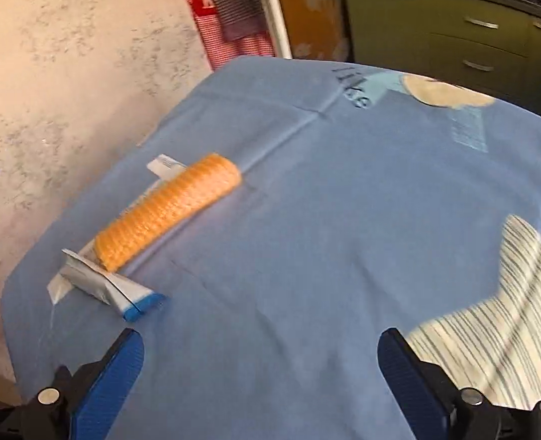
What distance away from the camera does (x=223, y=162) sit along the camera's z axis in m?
0.268

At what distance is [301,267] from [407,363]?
5.27 inches

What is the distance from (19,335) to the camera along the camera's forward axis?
8.82 inches

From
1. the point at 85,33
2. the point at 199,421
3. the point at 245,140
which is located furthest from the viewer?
the point at 85,33

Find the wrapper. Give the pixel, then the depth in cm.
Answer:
(107,284), 21.0 cm

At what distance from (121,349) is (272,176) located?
0.730 feet

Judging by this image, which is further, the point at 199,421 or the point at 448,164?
the point at 448,164

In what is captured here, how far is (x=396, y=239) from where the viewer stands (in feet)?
0.697

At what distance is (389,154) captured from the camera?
0.275 m

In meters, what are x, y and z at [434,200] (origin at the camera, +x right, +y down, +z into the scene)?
(0.134, -0.018, 0.228)

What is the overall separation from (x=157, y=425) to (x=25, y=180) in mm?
859

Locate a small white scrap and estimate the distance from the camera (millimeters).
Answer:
[164,165], 348 millimeters

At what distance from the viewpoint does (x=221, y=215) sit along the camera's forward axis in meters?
0.268

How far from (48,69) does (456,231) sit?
971 millimetres

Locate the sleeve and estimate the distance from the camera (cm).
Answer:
[168, 211], 24.0 cm

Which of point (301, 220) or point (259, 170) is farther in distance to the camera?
point (259, 170)

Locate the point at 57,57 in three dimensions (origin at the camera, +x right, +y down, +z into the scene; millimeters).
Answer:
(-592, -482, 635)

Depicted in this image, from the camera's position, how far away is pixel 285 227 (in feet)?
0.798

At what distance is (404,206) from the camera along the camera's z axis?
231 mm

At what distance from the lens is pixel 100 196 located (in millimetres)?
343
